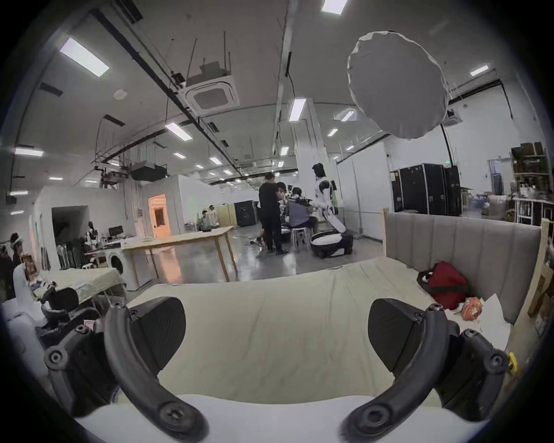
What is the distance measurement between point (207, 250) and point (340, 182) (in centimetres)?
429.6

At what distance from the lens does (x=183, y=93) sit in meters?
2.045

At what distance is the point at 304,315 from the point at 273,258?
2.424 meters

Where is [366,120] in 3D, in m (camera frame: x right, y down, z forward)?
(4.674, -5.279, 6.628)

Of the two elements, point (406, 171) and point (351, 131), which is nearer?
point (406, 171)

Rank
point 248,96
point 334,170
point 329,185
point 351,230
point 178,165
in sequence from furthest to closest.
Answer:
1. point 178,165
2. point 248,96
3. point 334,170
4. point 351,230
5. point 329,185

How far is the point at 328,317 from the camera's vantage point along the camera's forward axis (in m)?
0.620

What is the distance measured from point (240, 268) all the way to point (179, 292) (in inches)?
69.86

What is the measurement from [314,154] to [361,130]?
470.7cm

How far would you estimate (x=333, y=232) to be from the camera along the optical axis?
2686mm

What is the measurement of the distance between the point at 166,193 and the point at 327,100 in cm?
803.2

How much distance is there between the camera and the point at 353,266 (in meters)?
1.091

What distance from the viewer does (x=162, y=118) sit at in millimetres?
4241

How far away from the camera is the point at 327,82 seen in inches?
164.52

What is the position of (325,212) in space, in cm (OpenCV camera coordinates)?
(78.8, -14.4, 261.6)

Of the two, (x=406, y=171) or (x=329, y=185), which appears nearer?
(x=329, y=185)

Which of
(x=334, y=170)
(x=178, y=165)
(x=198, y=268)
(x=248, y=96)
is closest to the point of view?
(x=198, y=268)

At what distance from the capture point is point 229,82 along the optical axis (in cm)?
214.1

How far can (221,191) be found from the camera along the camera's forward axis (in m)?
8.236

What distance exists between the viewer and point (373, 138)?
7.467m

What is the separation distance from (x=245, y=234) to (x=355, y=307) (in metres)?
6.013

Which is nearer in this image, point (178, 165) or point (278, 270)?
point (278, 270)

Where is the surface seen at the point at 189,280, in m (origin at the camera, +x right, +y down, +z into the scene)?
(-1.499, 0.999, 2.428)
